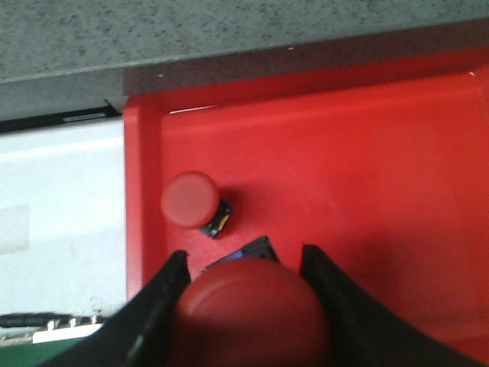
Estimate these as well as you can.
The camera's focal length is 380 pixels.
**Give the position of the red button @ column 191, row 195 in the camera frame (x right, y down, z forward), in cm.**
(-3.4, 1.4, 25.0)

